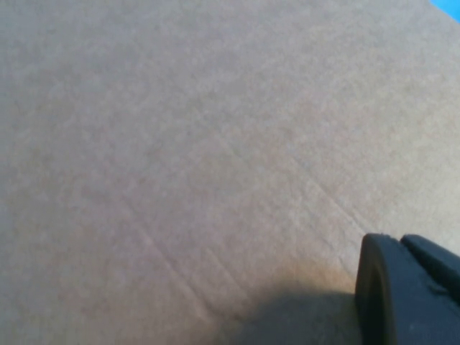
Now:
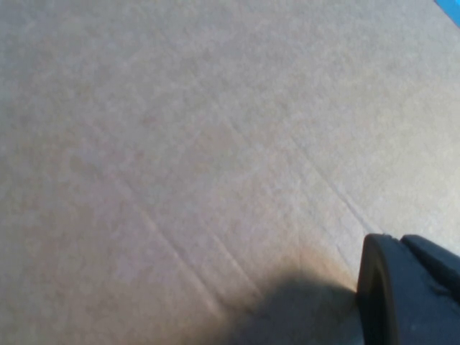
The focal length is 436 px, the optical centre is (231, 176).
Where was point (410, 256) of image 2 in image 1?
on the gripper
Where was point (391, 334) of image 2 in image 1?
on the gripper
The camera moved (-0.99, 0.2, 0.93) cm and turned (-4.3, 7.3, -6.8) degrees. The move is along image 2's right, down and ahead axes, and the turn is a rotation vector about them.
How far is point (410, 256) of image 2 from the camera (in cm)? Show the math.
Match in image 1: it moves with the camera, so can't triangulate
Depth by eye: about 10.4 cm
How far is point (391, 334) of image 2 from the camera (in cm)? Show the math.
Match in image 1: it moves with the camera, so can't triangulate
Depth by eye: about 7.8 cm
